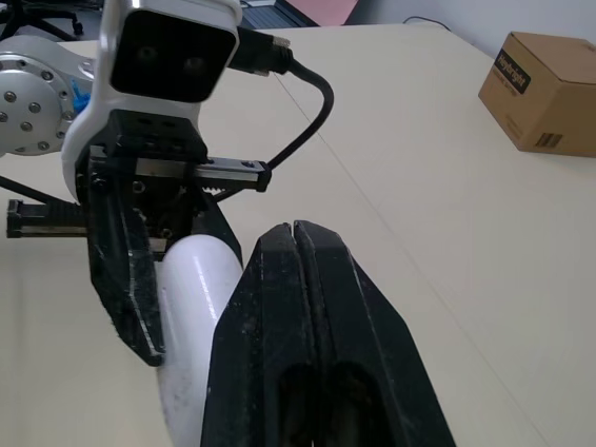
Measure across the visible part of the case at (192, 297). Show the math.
Physical size ≈ 4.5 cm
Opposite edges: (164, 413), (208, 235)
Size in pixels = √((208 − 164)² + (413 − 235)²) = 183 px
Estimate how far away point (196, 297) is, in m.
0.093
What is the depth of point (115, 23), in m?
0.134
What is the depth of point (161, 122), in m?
0.163
